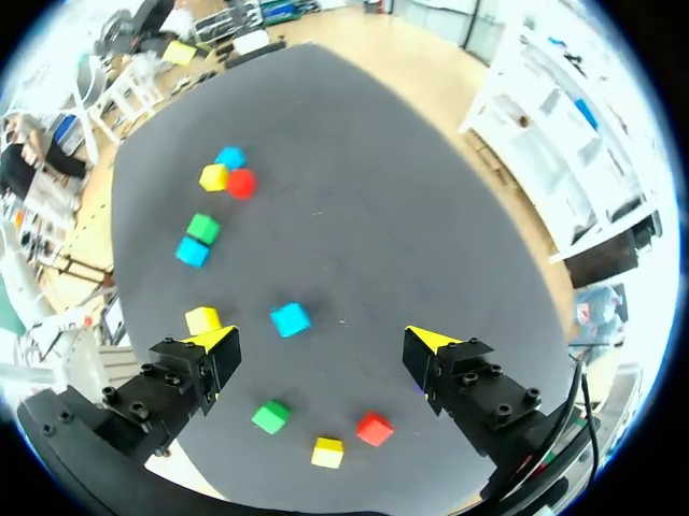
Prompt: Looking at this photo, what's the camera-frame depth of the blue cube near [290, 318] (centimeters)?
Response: 24.3 cm.

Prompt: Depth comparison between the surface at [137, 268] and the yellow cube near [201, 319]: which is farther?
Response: The surface at [137, 268].

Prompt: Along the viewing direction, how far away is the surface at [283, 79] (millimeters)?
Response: 408 mm.

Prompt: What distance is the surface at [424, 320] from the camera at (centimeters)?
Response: 26.5 cm.

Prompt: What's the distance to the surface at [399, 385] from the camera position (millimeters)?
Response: 242 mm.

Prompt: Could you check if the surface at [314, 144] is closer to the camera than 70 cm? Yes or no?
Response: Yes.

